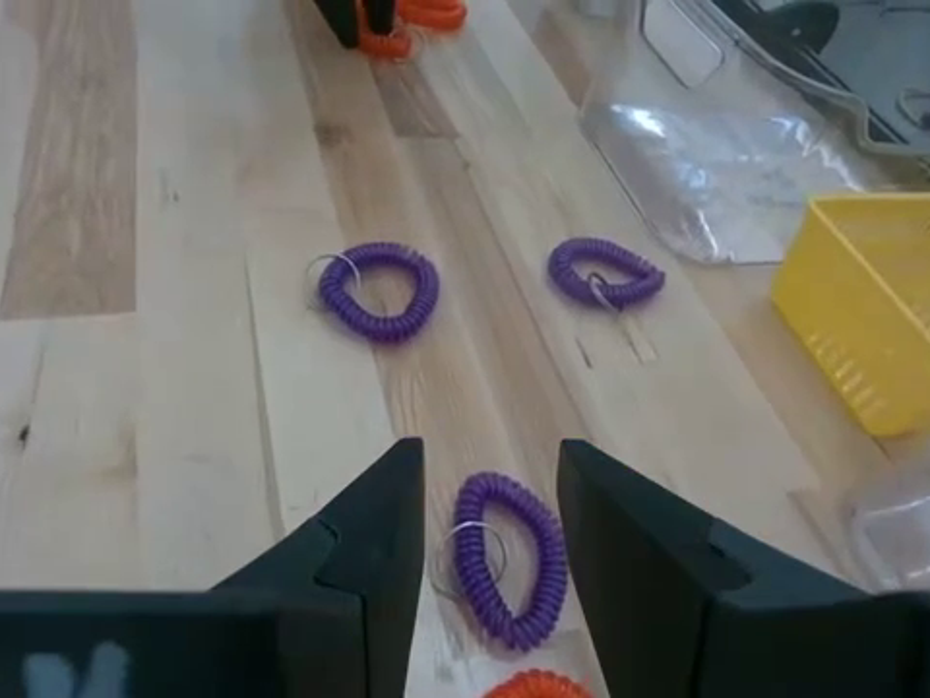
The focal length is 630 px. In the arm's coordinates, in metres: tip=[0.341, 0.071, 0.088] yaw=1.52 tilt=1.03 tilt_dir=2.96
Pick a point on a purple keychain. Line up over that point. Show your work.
Purple keychain: pixel (508, 559)
Where the gripper would land: (392, 617)
Error right in the image ≈ 0.038 m
Error up in the image ≈ 0.020 m
Image right, in the arm's axes = (cos(yaw), sin(yaw)) = (cos(1.52), sin(1.52)) = (0.051, 0.999)
Image up, in the arm's axes = (-sin(yaw), cos(yaw)) = (-0.999, 0.051)
Move = error right × image right + error up × image up = 0.038 × (0.051, 0.999) + 0.020 × (-0.999, 0.051) = (-0.018, 0.039) m
New position = tip + move = (0.341, 0.071) + (-0.018, 0.039) = (0.323, 0.110) m
Distance to move = √((-0.018)² + 0.039²) = 0.043 m
Already lined up (within 0.02 m)? 0.043 ≥ 0.02, so no
